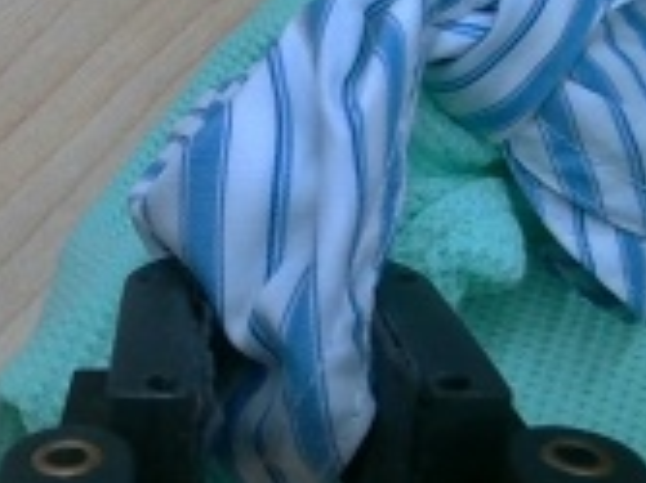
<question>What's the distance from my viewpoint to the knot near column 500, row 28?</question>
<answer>Approx. 0.096 m.</answer>
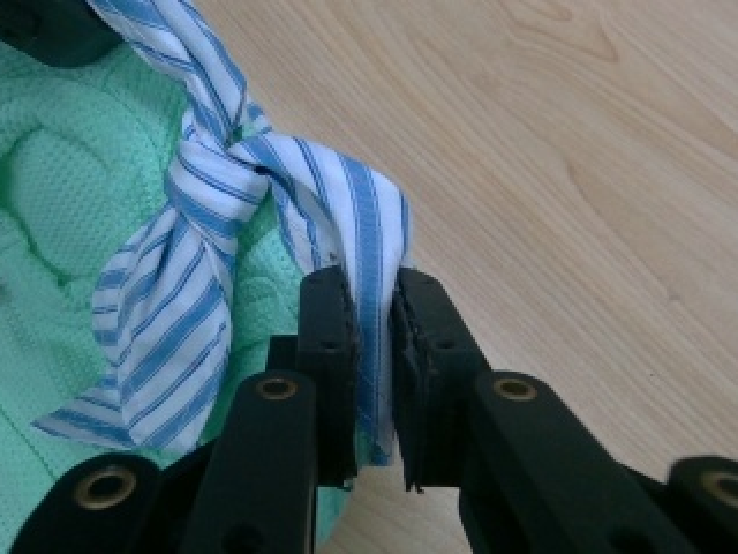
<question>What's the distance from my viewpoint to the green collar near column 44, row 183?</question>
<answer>Approx. 0.110 m.</answer>
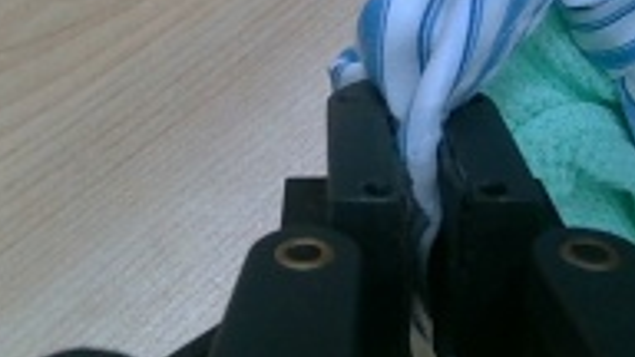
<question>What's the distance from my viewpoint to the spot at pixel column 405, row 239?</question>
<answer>Approx. 0.080 m.</answer>
